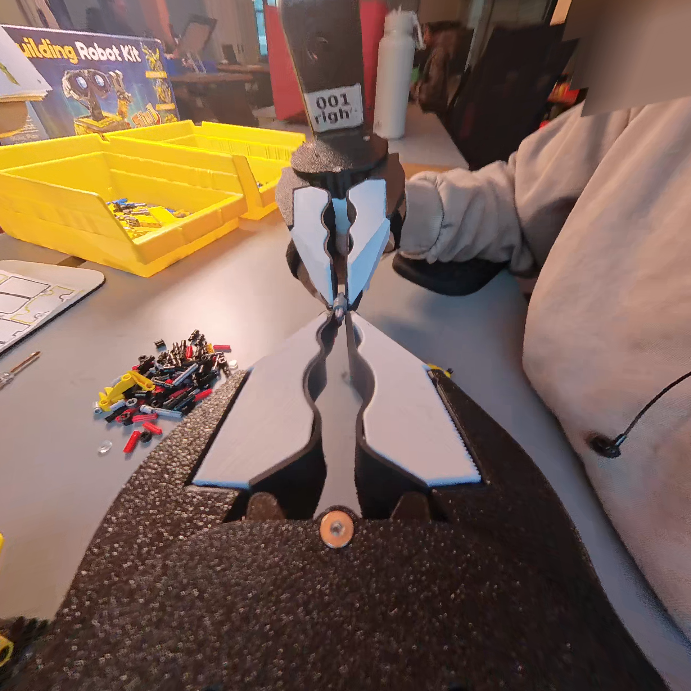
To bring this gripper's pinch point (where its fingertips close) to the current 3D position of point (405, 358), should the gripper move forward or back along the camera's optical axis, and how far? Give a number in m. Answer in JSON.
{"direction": "back", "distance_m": 0.050}

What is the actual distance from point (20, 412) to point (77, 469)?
0.082m

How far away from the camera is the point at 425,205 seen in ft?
1.073

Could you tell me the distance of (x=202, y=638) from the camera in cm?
4.0

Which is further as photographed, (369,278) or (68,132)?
(68,132)

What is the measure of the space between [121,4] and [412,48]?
0.606 m

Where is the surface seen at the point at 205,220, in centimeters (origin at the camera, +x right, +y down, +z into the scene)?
(-19.2, -17.1, 39.8)

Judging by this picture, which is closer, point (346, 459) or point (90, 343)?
point (346, 459)

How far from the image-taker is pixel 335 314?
14.1 centimetres

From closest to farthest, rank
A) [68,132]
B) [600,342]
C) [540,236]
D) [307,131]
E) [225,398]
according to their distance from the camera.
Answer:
[225,398] < [600,342] < [540,236] < [68,132] < [307,131]

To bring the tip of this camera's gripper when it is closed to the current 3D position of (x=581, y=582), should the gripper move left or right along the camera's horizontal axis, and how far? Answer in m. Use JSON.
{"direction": "right", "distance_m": 0.040}

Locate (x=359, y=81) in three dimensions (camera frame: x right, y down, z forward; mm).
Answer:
(9, -175, 192)

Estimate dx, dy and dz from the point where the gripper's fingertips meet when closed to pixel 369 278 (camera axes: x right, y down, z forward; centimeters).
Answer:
(1.4, -2.5, 1.7)

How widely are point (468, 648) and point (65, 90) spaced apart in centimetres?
74.5

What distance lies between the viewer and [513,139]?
3.050 ft

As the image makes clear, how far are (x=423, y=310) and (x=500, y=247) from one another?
13.6cm

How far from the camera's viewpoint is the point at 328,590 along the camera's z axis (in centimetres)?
4.5

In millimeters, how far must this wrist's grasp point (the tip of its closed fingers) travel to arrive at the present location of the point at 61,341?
304

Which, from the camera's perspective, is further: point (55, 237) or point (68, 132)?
point (68, 132)

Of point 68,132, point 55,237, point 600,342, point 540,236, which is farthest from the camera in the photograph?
point 68,132

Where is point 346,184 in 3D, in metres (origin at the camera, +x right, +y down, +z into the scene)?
(0.001, -0.117, 0.211)

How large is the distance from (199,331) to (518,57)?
1328 millimetres

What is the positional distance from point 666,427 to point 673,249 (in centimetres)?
10.3

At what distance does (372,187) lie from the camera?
195mm

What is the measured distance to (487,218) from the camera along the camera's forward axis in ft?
1.126

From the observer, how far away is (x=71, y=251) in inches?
15.22

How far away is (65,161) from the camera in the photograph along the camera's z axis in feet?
1.508
